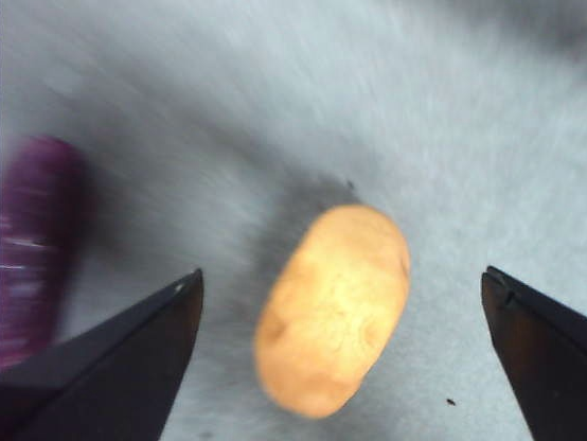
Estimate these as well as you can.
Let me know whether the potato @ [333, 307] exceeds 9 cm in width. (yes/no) No
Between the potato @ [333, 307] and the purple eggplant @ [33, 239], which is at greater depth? purple eggplant
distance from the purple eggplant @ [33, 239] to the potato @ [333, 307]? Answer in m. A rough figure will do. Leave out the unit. 0.15
